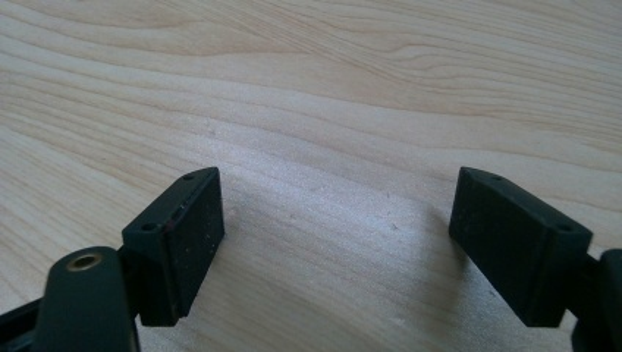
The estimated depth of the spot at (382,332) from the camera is 8.9cm.
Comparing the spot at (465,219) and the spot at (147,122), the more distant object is the spot at (147,122).
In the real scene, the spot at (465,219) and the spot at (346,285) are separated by 3.9cm, point to point.
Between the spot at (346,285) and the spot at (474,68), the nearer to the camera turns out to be the spot at (346,285).
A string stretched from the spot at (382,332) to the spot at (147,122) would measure 11.1cm.
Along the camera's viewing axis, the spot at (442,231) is 10.3cm out.
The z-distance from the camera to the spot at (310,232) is 10.3cm.
